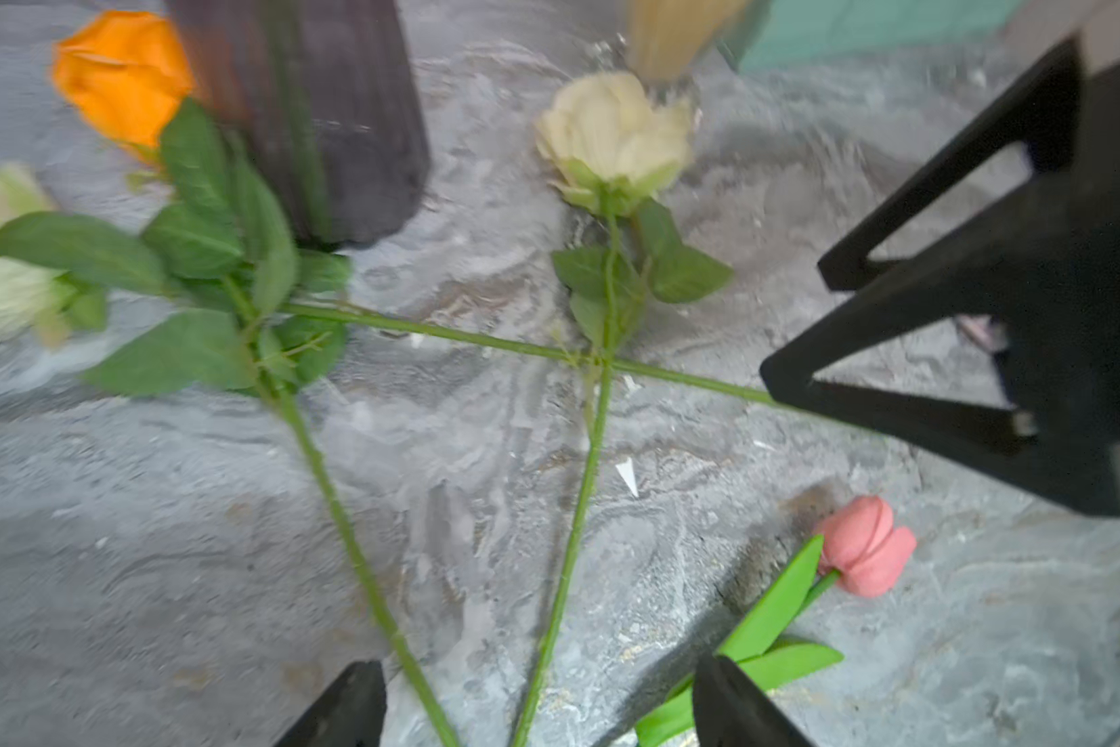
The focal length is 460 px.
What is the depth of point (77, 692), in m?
0.172
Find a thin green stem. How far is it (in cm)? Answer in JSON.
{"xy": [290, 413], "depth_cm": 21.5}
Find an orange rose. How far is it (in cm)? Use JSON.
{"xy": [123, 74], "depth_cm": 20.3}
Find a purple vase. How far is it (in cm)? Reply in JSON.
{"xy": [303, 77], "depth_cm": 17.3}
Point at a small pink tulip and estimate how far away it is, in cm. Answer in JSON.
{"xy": [868, 548], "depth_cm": 21.0}
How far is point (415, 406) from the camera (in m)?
0.228
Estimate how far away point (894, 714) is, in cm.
22.2
